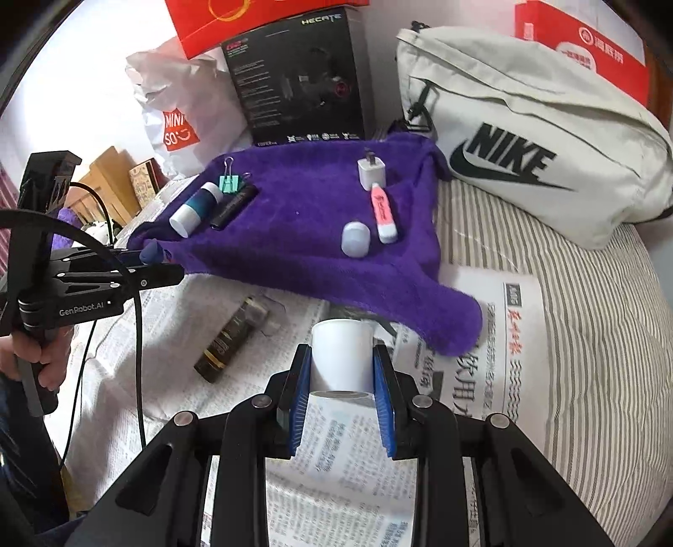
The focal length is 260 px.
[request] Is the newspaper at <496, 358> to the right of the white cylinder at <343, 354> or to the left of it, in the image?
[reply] right
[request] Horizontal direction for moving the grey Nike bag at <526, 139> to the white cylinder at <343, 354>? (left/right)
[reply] left
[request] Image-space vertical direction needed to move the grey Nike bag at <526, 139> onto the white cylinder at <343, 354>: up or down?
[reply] down
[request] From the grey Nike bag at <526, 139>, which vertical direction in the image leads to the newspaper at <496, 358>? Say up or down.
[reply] down
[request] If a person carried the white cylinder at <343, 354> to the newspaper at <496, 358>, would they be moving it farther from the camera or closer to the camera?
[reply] farther
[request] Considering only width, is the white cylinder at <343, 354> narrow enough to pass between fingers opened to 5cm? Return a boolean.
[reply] true
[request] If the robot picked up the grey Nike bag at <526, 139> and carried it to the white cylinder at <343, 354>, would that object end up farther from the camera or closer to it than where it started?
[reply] closer
